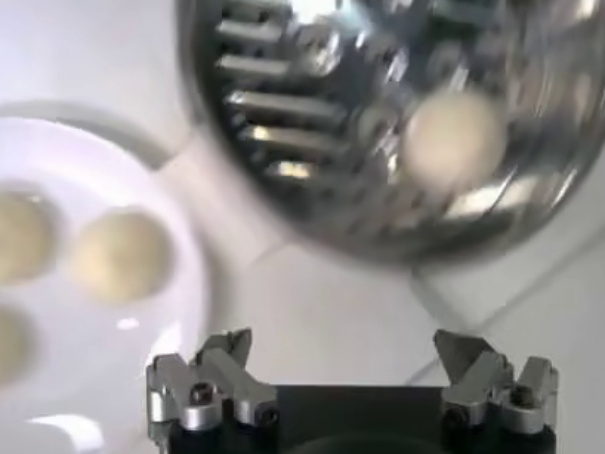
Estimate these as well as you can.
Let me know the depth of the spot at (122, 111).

Roughly 45.5 centimetres.

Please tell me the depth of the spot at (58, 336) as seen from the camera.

The camera is 45.3 centimetres from the spot at (58, 336).

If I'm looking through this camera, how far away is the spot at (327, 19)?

Close to 35.1 centimetres.

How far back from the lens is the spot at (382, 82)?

36.2 centimetres, roughly.

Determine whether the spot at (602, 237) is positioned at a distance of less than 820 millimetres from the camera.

Yep.

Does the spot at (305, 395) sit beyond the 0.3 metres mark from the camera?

Nope.

